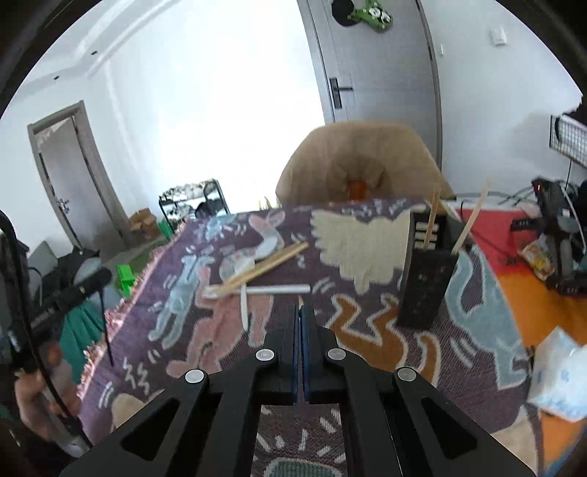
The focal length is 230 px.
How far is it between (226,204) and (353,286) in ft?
6.361

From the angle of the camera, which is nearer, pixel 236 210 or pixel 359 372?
pixel 359 372

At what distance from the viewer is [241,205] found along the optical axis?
203.9 cm

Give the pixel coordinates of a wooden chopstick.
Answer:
[301,302]

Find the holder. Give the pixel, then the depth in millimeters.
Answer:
(426, 283), 197 millimeters

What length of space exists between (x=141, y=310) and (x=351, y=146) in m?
0.716

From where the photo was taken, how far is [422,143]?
1.704ft

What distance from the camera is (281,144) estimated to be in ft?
5.268

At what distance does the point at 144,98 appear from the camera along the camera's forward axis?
1388 mm

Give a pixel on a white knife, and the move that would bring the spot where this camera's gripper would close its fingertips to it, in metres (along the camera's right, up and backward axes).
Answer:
(275, 290), offset (-0.034, -0.022, -0.215)

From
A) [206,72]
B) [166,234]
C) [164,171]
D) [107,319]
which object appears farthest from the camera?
[166,234]

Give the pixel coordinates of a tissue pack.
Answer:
(561, 374)

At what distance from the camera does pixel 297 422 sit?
7.38 inches

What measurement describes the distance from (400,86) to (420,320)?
1646mm

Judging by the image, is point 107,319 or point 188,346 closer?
point 188,346

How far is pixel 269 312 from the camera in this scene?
31.5 cm

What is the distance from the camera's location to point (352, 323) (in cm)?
27.4

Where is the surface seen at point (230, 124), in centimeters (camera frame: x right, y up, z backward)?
(-53.5, 101.9, -154.3)

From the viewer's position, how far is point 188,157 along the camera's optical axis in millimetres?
1776

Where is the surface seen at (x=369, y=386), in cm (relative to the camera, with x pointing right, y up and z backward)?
(2.2, -4.0, -5.6)

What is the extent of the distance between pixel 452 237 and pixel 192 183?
2.212 metres
